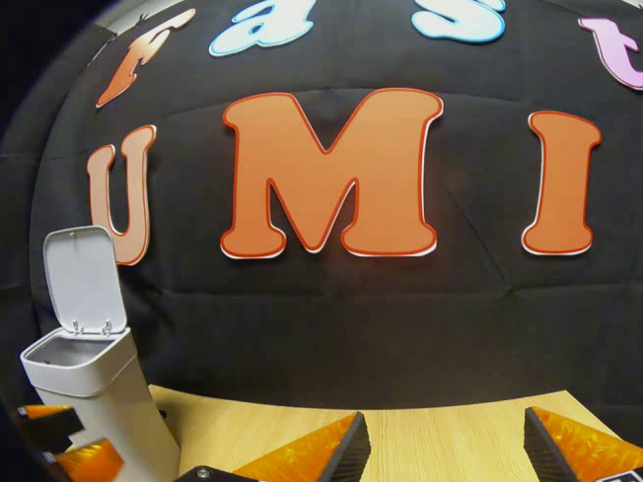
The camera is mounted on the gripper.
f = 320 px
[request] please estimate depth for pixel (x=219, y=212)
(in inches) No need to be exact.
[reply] around 21 inches
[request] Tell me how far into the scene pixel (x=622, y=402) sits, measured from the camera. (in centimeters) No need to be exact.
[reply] around 40 centimeters
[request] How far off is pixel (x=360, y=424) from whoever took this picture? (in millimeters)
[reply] around 128 millimeters
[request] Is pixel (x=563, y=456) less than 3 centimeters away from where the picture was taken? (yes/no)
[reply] no
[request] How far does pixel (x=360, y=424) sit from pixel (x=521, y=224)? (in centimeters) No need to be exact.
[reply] around 49 centimeters
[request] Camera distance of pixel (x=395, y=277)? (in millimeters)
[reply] around 514 millimeters
